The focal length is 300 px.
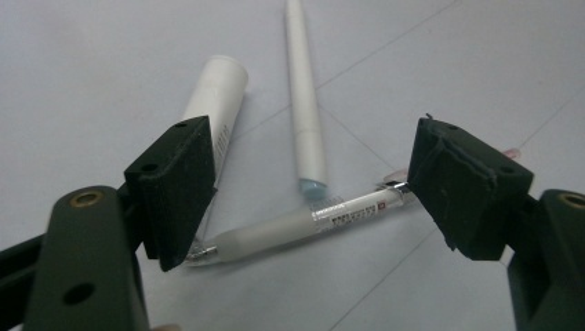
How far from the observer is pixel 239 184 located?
0.455ft

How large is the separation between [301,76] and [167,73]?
0.082 m

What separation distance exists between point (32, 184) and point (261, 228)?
0.119 meters

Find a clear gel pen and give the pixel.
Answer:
(304,225)

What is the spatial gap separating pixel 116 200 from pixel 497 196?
0.299 feet

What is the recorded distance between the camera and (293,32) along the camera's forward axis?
18.5 cm

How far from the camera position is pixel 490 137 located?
0.143 metres

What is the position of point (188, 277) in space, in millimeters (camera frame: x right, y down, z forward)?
(-41, 44, 117)

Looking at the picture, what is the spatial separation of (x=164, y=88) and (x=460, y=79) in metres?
0.168

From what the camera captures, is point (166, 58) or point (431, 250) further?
point (166, 58)

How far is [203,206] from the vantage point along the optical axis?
0.097 metres

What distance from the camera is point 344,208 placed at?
0.119m

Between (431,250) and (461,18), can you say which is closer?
(431,250)

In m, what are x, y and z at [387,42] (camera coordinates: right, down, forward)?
(0.058, -0.077, 0.185)

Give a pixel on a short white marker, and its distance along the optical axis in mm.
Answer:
(222, 104), 138 mm

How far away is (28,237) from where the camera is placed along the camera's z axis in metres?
0.131

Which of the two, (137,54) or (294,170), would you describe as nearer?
(294,170)

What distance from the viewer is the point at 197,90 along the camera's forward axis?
142mm

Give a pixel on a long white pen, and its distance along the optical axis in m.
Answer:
[304,104], 0.152 m

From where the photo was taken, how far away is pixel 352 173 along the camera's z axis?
13.8 cm
